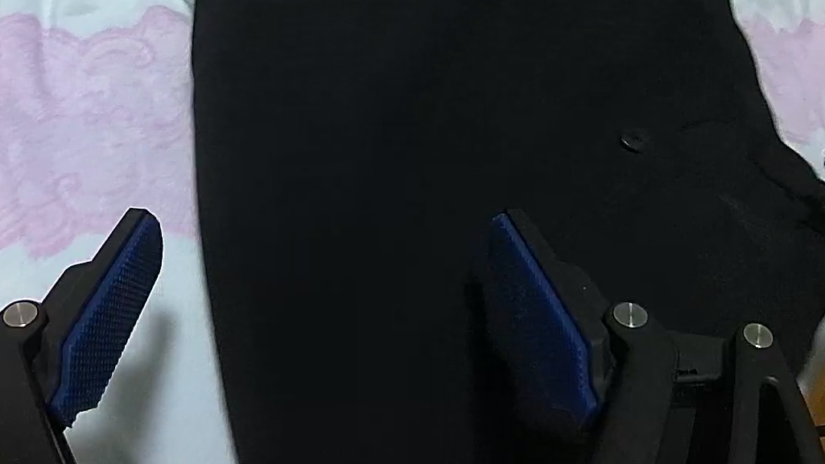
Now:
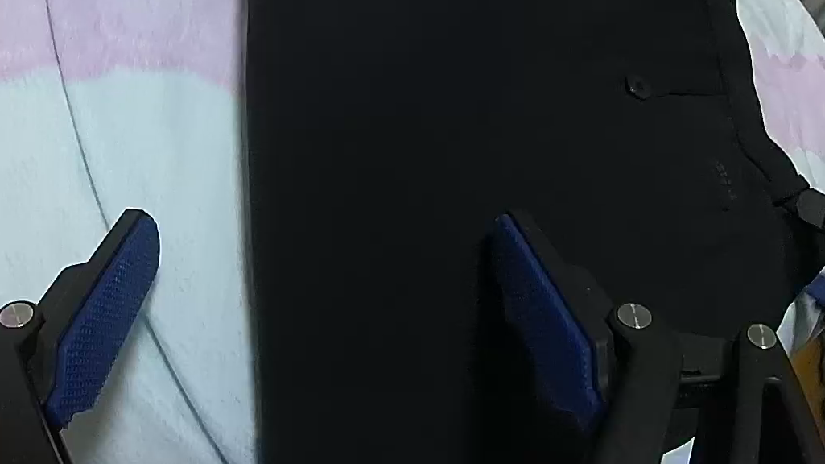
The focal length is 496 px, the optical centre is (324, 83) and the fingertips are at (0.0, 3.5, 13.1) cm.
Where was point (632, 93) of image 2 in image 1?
[628, 147]
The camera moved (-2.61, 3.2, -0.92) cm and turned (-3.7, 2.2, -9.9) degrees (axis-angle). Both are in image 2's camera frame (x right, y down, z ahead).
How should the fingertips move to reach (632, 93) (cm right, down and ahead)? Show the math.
Match in image 1: (628, 147)
Lens distortion: too large to triangulate
Estimated depth ≈ 18.3 cm
Right of the camera ≈ 13.2 cm
Down from the camera ≈ 0.4 cm
Offset = (right, down, depth) - fingertips = (13.2, 0.4, 18.3) - (0.0, 3.5, 13.1) = (13.2, -3.1, 5.2) cm
Would the fingertips close on that exact spot? no
